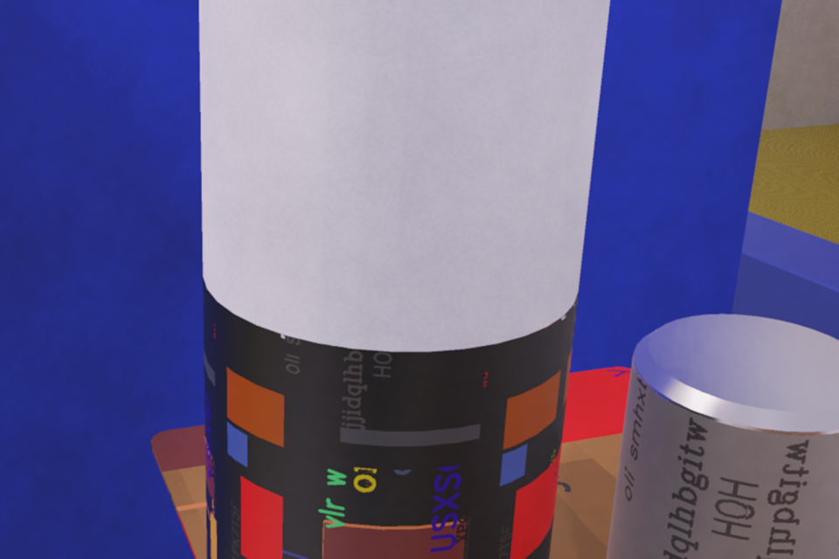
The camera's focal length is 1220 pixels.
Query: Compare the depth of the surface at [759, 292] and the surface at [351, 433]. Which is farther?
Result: surface at [759, 292]
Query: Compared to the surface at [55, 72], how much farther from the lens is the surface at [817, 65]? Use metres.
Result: 3.912
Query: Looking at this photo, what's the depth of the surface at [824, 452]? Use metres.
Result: 0.333
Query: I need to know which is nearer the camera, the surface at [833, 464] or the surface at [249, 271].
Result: surface at [249, 271]
